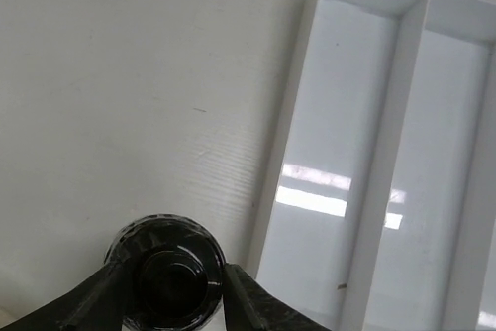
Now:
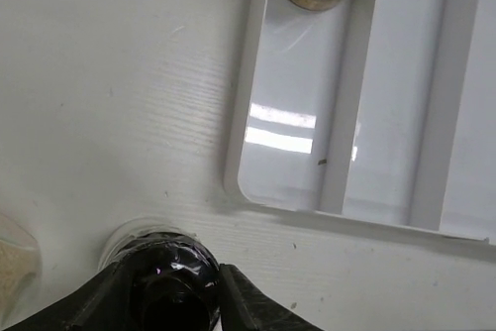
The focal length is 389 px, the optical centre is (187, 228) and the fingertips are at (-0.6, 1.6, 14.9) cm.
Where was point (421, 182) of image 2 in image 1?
[449, 314]
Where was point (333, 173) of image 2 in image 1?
[353, 300]
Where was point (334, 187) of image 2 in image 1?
[353, 314]
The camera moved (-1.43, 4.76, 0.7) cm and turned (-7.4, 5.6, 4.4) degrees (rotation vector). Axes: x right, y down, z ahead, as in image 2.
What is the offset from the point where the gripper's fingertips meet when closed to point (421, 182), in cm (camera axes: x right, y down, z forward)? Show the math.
In image 1: (449, 314)
Lens distortion: small
Corrected for the turn = (449, 314) rotated by (7.4, -5.6, -4.4) degrees = (397, 242)
Disparity in y = 242 - 182 = 60 px
Pixels from centre = 242 - 228 = 14 px
Depth = (focal length * move down - pixels from centre * move ahead) / disparity = (389 * 4.76 - 14 * 0.7) / 60 = (1851.64 - 9.8) / 60 = 1841.84 / 60 = 30.7 cm
Right of the camera ~ 18.7 cm
Down from the camera ~ -3.7 cm
Offset = (right, down, depth) - fingertips = (18.7, -3.7, 30.7) - (-0.6, 1.6, 14.9) = (19.3, -5.3, 15.8) cm
Between the fingers? no
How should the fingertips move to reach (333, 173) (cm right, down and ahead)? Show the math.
In image 1: (353, 300)
Lens distortion: small
Corrected for the turn = (353, 300) rotated by (7.4, -5.6, -4.4) degrees = (311, 237)
Disparity in y = 237 - 173 = 64 px
Pixels from centre = 237 - 228 = 9 px
Depth = (focal length * move down - pixels from centre * move ahead) / disparity = (389 * 4.76 - 9 * 0.7) / 64 = (1851.64 - 6.3) / 64 = 1845.34 / 64 = 28.8 cm
Right of the camera = (x - centre x) * depth / focal length = (333 - 187) * 28.8 / 389 = 10.8 cm
Down from the camera = (y - centre y) * depth / focal length = (173 - 228) * 28.8 / 389 = -4.1 cm
Offset = (right, down, depth) - fingertips = (10.8, -4.1, 28.8) - (-0.6, 1.6, 14.9) = (11.4, -5.7, 13.9) cm
Between the fingers? no
